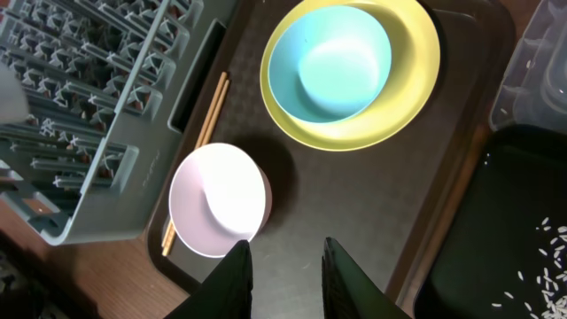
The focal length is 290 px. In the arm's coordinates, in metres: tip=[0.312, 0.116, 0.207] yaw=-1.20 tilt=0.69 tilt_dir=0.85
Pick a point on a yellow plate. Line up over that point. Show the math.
Yellow plate: at (351, 134)
Going straight down, the gripper lands at: (356, 226)
Gap right in the image ≈ 0.000 m
Gap up in the image ≈ 0.093 m
Image right, in the arm's axes = (cos(yaw), sin(yaw)) = (cos(-1.20), sin(-1.20)) = (0.362, -0.932)
Image up, in the arm's axes = (-sin(yaw), cos(yaw)) = (0.932, 0.362)
Move = gap right * image right + gap up * image up = 0.000 * (0.362, -0.932) + 0.093 * (0.932, 0.362) = (0.087, 0.034) m
New position = tip + move = (0.312, 0.116) + (0.087, 0.034) = (0.399, 0.150) m
Distance to move = sqrt(0.087^2 + 0.034^2) = 0.093 m
Lined up already (within 0.02 m)? 0.093 >= 0.02, so no
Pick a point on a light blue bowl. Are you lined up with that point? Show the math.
Light blue bowl: at (331, 56)
Going straight down, the gripper lands at: (356, 226)
Gap right in the image ≈ -0.019 m
Gap up in the image ≈ 0.184 m
Image right, in the arm's axes = (cos(yaw), sin(yaw)) = (cos(-1.20), sin(-1.20)) = (0.362, -0.932)
Image up, in the arm's axes = (-sin(yaw), cos(yaw)) = (0.932, 0.362)
Move = gap right * image right + gap up * image up = -0.019 * (0.362, -0.932) + 0.184 * (0.932, 0.362) = (0.165, 0.084) m
New position = tip + move = (0.312, 0.116) + (0.165, 0.084) = (0.477, 0.200) m
Distance to move = sqrt(0.165^2 + 0.084^2) = 0.185 m
Lined up (within 0.02 m)? 0.185 >= 0.02, so no
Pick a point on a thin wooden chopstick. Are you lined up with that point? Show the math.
Thin wooden chopstick: at (207, 128)
Going straight down, the gripper lands at: (356, 226)
Gap right in the image ≈ -0.180 m
Gap up in the image ≈ 0.117 m
Image right, in the arm's axes = (cos(yaw), sin(yaw)) = (cos(-1.20), sin(-1.20)) = (0.362, -0.932)
Image up, in the arm's axes = (-sin(yaw), cos(yaw)) = (0.932, 0.362)
Move = gap right * image right + gap up * image up = -0.180 * (0.362, -0.932) + 0.117 * (0.932, 0.362) = (0.044, 0.210) m
New position = tip + move = (0.312, 0.116) + (0.044, 0.210) = (0.356, 0.326) m
Distance to move = sqrt(0.044^2 + 0.210^2) = 0.215 m
Lined up (within 0.02 m)? 0.215 >= 0.02, so no
